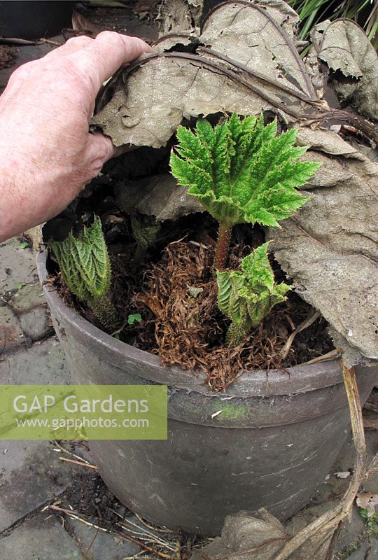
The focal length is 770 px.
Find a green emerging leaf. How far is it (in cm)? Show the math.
Position in the image: (241, 169)
Edge pixels: (171, 152), (307, 199)
Span in the image = √((307 − 171)² + (199 − 152)²) = 144 px
Physical span ≈ 13.9 cm
Depth = focal length × physical span / span in the image = 770 × 13.9 / 144 = 74.3 cm
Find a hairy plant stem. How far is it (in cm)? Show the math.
Position in the image: (222, 246)
Edge pixels: (219, 269), (225, 224)
Span in the image = √((225 − 219)² + (269 − 224)²) = 45 px
Physical span ≈ 4.9 cm
Depth = focal length × physical span / span in the image = 770 × 4.9 / 45 = 83.8 cm
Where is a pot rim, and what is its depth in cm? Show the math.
Position in the image: (190, 379)
Edge pixels: (49, 305), (339, 383)
Span in the image = √((339 − 49)² + (383 − 305)²) = 300 px
Physical span ≈ 31.0 cm
Depth = focal length × physical span / span in the image = 770 × 31.0 / 300 = 79.6 cm
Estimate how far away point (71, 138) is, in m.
0.754
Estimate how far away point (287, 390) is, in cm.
79.7
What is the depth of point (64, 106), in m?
0.755
